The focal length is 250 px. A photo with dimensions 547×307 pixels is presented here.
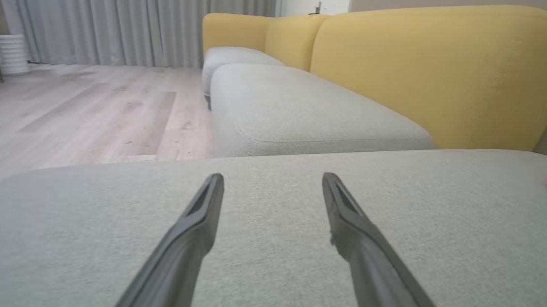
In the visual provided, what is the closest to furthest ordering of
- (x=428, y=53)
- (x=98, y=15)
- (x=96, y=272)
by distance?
1. (x=96, y=272)
2. (x=428, y=53)
3. (x=98, y=15)

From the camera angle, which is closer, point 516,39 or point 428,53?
point 516,39

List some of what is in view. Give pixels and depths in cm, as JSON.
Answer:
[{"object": "grey curtain", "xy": [140, 15], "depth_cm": 298.8}, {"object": "pale wooden floor", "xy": [74, 106], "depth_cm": 159.7}]

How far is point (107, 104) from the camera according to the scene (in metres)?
1.697

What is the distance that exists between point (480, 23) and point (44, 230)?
93.3 centimetres

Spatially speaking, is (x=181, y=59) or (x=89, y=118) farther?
(x=181, y=59)

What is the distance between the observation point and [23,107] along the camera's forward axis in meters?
1.521

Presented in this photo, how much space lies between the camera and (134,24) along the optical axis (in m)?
3.003

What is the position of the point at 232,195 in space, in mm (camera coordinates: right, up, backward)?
(-46, -46, -273)

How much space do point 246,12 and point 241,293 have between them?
146.07 inches

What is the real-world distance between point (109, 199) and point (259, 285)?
18.9cm

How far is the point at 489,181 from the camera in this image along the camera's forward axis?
34.3 centimetres

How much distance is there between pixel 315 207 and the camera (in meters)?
0.259

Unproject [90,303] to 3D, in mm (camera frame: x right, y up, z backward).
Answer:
(-121, -99, -155)

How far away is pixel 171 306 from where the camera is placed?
0.056 metres

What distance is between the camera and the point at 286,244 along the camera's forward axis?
0.211m

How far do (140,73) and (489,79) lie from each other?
3042mm

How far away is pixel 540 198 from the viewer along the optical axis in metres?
0.315
